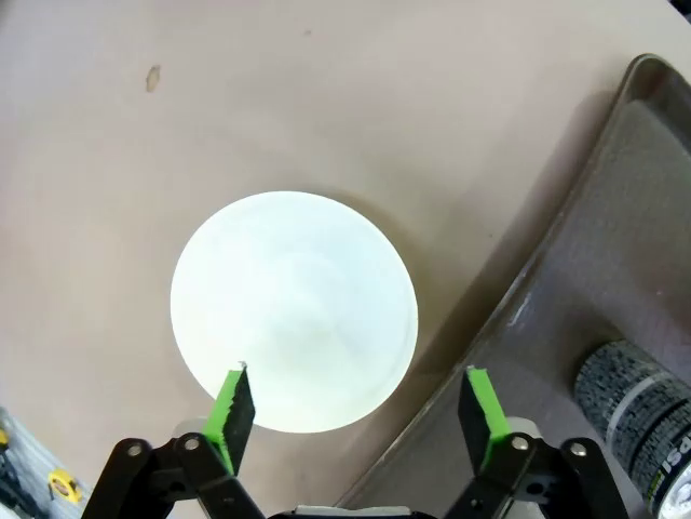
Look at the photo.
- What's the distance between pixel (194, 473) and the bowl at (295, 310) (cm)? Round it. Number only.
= 10
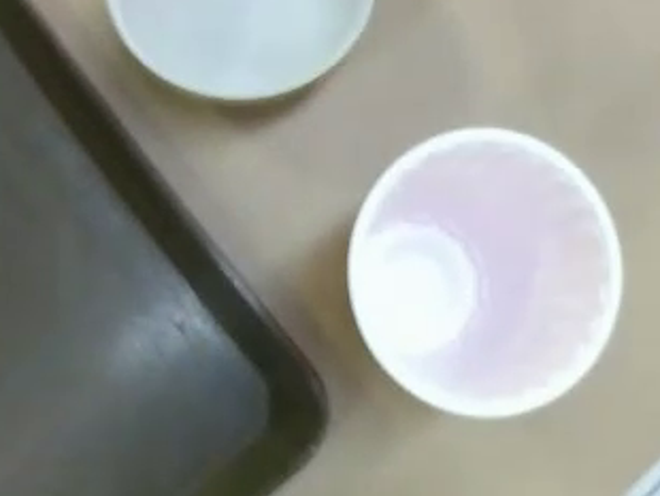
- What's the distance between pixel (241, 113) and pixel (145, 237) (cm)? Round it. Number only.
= 7
